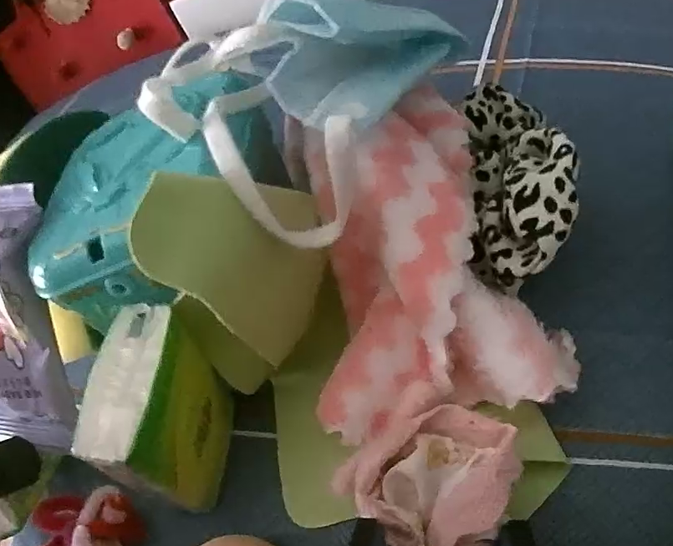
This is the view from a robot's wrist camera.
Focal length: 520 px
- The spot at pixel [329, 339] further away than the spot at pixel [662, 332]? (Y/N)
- Y
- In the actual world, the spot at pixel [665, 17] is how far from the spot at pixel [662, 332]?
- Somewhere around 255 mm.
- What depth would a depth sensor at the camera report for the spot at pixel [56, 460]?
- Depth: 166 mm.
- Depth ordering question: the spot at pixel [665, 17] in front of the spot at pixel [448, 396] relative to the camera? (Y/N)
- N
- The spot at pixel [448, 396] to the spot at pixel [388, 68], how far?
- It's about 97 mm.
